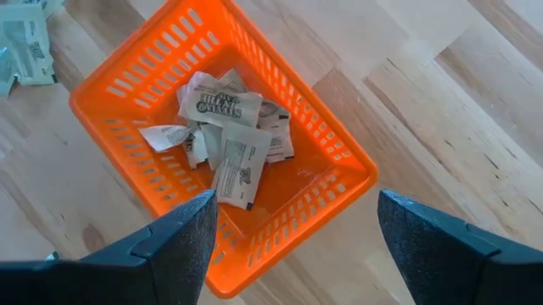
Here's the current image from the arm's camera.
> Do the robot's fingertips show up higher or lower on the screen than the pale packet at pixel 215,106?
Lower
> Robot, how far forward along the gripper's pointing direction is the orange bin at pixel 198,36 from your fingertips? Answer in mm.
~109mm
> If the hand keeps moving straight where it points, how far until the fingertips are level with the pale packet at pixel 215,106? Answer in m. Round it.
~0.10m
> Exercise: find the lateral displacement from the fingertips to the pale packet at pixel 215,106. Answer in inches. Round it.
2in to the left
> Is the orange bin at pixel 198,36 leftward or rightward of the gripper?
Left
